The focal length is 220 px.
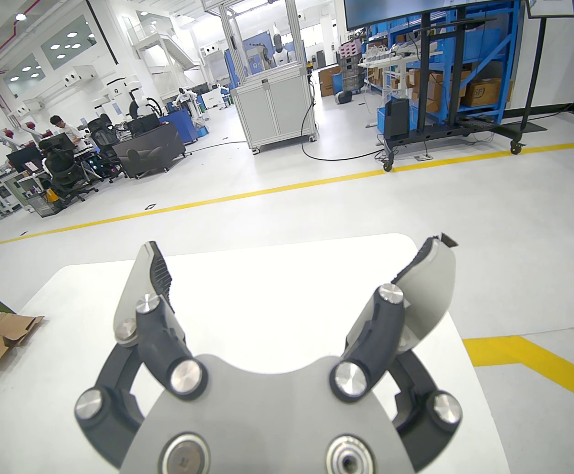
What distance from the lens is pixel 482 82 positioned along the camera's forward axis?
191.0cm

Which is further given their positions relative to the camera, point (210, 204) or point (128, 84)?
point (128, 84)

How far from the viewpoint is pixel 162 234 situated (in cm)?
190.6

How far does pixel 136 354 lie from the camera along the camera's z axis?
0.07 meters

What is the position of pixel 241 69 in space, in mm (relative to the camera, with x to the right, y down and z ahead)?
(-563, -2035, 2484)

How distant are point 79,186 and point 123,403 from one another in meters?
4.82

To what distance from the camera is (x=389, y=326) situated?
72 millimetres

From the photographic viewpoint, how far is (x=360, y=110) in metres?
3.55

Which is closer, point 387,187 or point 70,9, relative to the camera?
point 387,187

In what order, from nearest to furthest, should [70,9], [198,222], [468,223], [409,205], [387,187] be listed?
[468,223] < [409,205] < [387,187] < [198,222] < [70,9]

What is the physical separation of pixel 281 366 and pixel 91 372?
0.35m

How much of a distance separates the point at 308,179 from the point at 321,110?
2.91 m

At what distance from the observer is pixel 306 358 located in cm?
31.0

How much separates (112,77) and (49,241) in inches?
186.82

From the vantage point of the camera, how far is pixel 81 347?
0.40 m

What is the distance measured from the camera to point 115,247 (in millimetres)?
1907

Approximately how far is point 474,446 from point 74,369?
614mm

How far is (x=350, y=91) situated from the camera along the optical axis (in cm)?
420.4

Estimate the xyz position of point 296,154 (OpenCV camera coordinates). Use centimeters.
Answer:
(9.6, -101.5, 265.8)

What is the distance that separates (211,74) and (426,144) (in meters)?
5.97

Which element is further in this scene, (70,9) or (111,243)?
(70,9)

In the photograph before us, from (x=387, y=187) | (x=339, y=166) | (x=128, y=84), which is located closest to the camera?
(x=387, y=187)

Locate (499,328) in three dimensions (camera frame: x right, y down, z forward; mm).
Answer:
(792, 341, 787)
